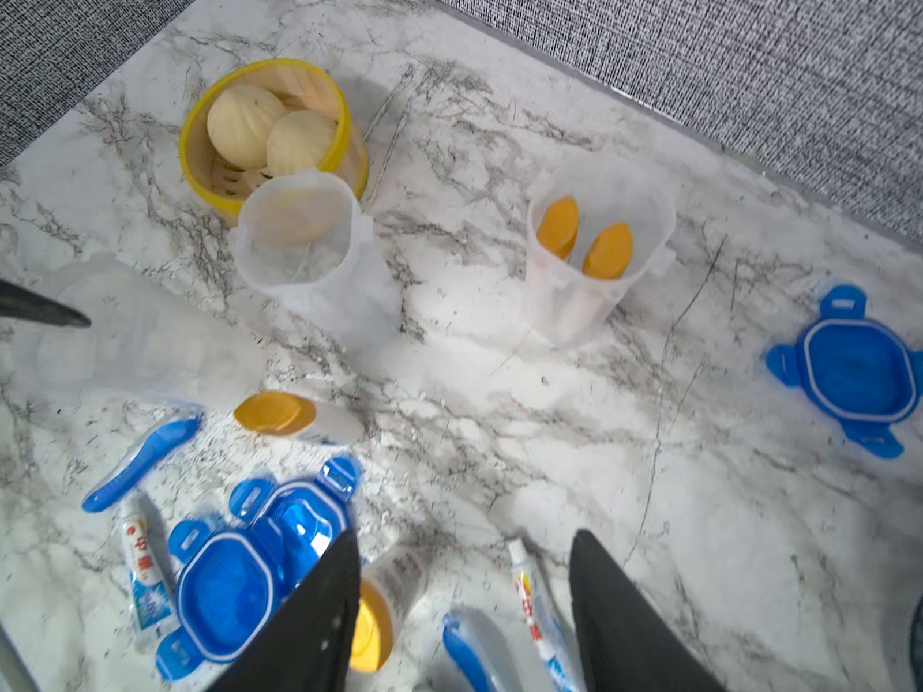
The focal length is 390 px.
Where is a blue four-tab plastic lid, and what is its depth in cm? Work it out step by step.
Pixel: (852, 364)
Edge pixels: (827, 413), (893, 332)
Apparent size = √((893 - 827)² + (413 - 332)²) = 104 px
Real size ≈ 8.7 cm
Distance = focal length · real size / apparent size = 390 · 8.7 / 104 = 32.6 cm
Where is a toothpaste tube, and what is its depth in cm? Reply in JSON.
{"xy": [152, 604], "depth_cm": 29.7}
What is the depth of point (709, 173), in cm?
37.9
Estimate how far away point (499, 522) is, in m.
0.307
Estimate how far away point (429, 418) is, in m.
0.335
